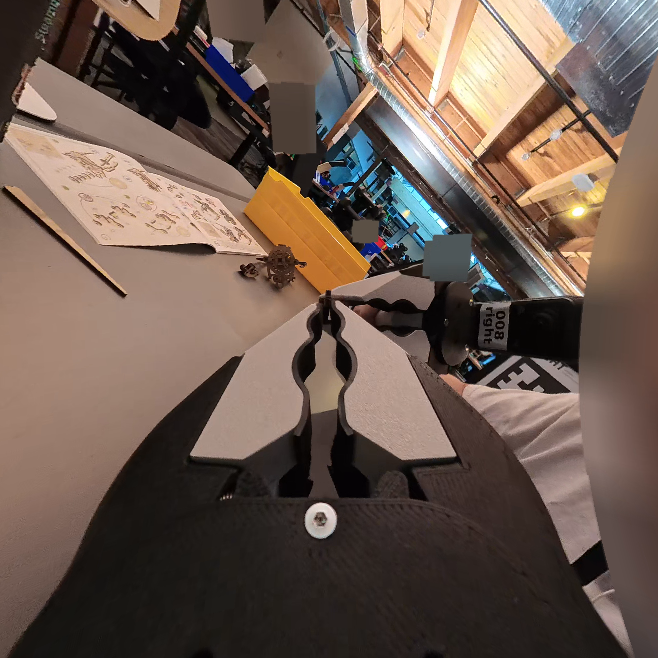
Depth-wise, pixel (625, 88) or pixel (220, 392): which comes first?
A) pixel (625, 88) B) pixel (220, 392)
B
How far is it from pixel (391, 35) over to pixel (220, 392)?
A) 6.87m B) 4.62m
A
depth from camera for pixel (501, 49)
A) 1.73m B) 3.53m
B
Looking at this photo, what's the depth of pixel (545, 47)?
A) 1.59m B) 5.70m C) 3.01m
C
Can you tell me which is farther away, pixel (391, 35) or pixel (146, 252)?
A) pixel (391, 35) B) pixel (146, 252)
A
